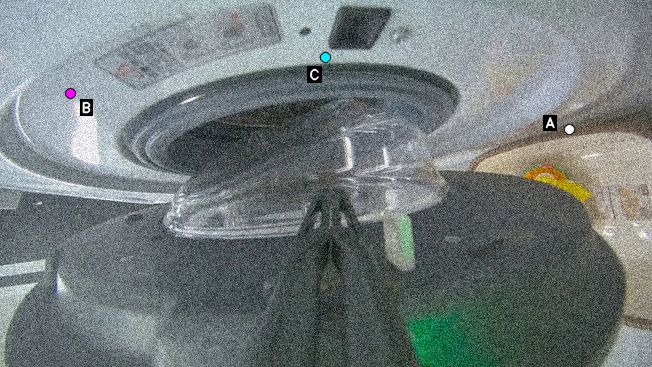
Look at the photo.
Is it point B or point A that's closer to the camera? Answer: point B
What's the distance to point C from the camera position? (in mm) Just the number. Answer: 116
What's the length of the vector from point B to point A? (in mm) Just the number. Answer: 458
